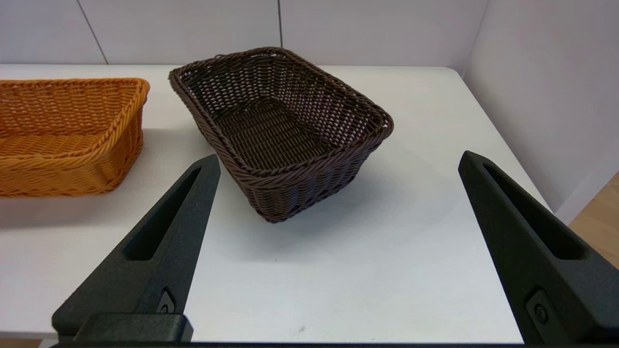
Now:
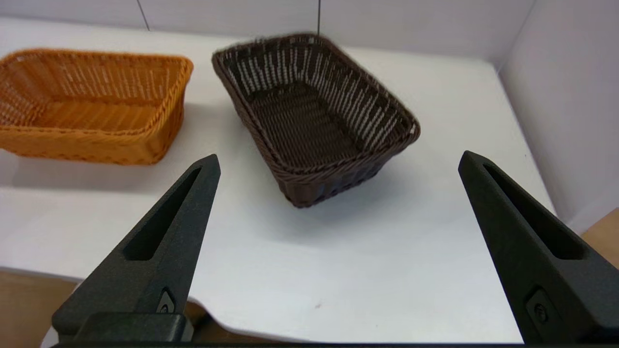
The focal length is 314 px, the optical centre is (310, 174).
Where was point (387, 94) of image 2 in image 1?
[354, 93]
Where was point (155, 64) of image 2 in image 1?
[109, 88]
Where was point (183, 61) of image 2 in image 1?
[138, 82]
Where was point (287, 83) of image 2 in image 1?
[252, 99]
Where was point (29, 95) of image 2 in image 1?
out of view
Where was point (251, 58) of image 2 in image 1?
[212, 76]
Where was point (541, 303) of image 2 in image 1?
on the gripper
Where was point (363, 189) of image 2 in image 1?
[341, 196]
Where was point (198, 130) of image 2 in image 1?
[158, 153]
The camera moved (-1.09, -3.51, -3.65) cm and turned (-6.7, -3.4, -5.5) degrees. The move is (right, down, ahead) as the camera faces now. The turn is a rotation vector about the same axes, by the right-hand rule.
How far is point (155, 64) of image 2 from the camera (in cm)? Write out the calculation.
Match in image 1: (109, 88)
Lens distortion: small
Corrected for the turn = (109, 88) rotated by (6.7, 3.4, 5.5) degrees = (137, 32)
Parallax in y = 32 - 64 = -32 px
Pixels from centre = 32 - 174 = -142 px
Depth = (focal length × move down - pixels from centre × move ahead) / parallax = (314 × (-3.51) - (-142) × (-3.65)) / (-32) = (-1102.14 - 518.3) / (-32) = -1620.44 / (-32) = 50.6 cm
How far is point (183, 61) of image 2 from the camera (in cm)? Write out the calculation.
Match in image 1: (138, 82)
Lens distortion: small
Corrected for the turn = (138, 82) rotated by (6.7, 3.4, 5.5) degrees = (166, 28)
Parallax in y = 28 - 61 = -33 px
Pixels from centre = 28 - 174 = -146 px
Depth = (focal length × move down - pixels from centre × move ahead) / parallax = (314 × (-3.51) - (-146) × (-3.65)) / (-33) = (-1102.14 - 532.9) / (-33) = -1635.04 / (-33) = 49.5 cm
